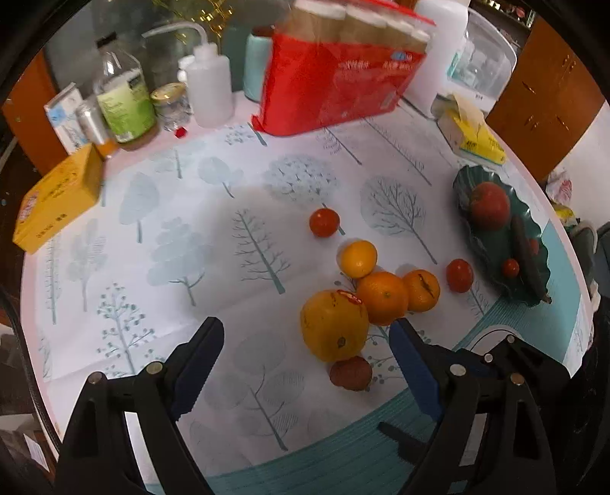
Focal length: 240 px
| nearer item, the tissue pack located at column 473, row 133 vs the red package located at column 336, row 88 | red package |
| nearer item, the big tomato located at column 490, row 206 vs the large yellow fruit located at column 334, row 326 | large yellow fruit |
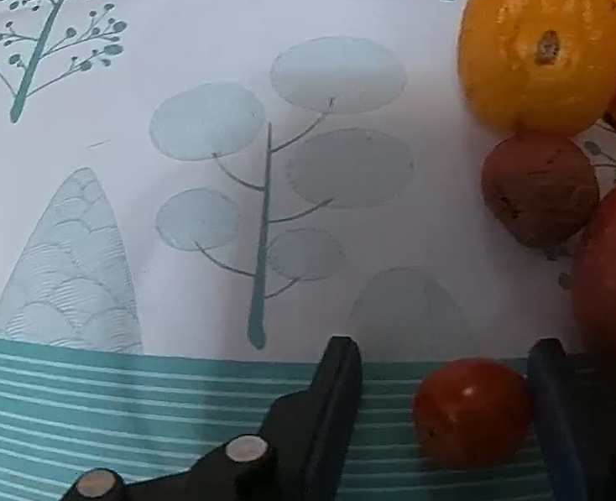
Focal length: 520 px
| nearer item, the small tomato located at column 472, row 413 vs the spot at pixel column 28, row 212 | small tomato located at column 472, row 413 |
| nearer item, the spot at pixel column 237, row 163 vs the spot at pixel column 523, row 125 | spot at pixel column 523, row 125 |
